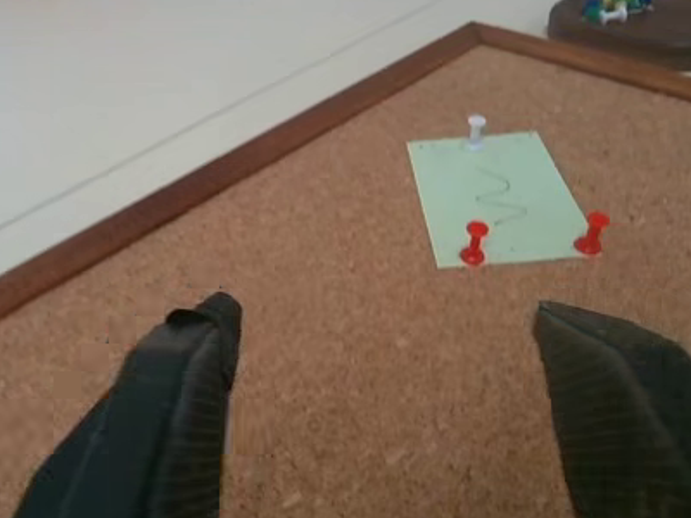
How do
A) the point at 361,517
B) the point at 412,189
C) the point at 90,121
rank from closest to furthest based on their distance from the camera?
the point at 361,517, the point at 412,189, the point at 90,121

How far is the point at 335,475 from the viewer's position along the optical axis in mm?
152

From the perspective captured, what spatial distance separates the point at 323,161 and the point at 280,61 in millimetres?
130

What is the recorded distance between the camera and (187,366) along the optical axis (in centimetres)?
7.6

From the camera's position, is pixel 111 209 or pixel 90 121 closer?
pixel 111 209

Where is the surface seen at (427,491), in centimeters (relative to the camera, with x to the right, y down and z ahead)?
(1.8, 5.1, 14.8)

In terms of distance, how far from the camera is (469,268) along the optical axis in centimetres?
20.4

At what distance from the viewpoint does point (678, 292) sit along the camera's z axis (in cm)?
19.1

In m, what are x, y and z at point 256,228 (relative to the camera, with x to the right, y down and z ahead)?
(-0.030, -0.010, 0.226)

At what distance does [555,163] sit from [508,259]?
5.9 centimetres

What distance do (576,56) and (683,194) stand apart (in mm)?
107

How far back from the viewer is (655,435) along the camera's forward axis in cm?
6.9

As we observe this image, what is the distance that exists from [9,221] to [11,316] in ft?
0.252

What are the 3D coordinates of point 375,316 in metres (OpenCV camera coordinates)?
(0.008, 0.016, 0.191)

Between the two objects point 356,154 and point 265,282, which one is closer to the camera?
point 265,282

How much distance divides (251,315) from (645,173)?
0.476 feet

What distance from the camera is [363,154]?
0.259m

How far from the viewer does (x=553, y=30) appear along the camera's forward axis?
35.4 cm

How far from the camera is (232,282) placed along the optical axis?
206mm

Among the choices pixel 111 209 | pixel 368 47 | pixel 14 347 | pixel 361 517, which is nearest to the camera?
pixel 361 517

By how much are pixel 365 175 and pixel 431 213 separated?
0.109 feet

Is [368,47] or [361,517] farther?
[368,47]

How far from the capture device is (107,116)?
32.6 cm
